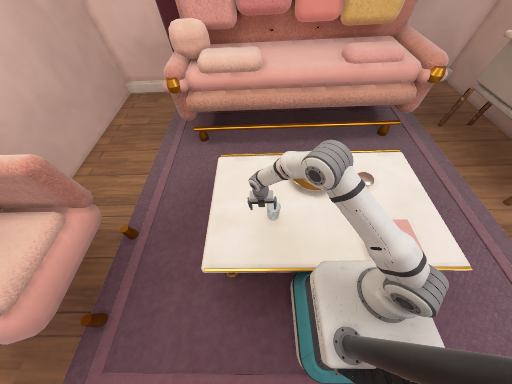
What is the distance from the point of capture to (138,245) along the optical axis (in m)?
1.505

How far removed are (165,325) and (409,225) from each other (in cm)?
155.9

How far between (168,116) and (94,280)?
198.0 cm

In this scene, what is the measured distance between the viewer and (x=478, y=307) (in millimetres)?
1197

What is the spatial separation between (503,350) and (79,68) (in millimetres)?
4115

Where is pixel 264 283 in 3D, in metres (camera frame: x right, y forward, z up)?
(0.059, 1.324, -0.634)

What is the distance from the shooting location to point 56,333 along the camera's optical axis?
121.9 cm

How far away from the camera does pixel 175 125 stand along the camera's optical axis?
2.374 metres

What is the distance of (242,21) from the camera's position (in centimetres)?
180.9

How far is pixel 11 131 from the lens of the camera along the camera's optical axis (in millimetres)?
1496

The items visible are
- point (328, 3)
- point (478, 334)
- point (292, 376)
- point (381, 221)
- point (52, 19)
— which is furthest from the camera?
point (52, 19)

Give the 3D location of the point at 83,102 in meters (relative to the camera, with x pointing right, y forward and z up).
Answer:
(-1.904, 2.110, 0.988)

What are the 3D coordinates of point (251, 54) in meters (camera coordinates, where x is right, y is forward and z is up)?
(-0.036, 1.546, 1.112)

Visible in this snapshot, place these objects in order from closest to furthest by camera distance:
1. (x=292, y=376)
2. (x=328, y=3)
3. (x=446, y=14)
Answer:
(x=292, y=376), (x=328, y=3), (x=446, y=14)

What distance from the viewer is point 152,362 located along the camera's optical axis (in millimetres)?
1111

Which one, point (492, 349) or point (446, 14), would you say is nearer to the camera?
point (492, 349)

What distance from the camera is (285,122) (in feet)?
7.608

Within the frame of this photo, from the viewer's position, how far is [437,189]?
169.6 cm

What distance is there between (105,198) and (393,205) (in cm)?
233.2

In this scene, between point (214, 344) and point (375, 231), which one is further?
point (214, 344)

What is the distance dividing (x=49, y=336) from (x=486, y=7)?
198.15 inches

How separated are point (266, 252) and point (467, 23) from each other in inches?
142.81

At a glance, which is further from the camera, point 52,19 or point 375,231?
point 52,19
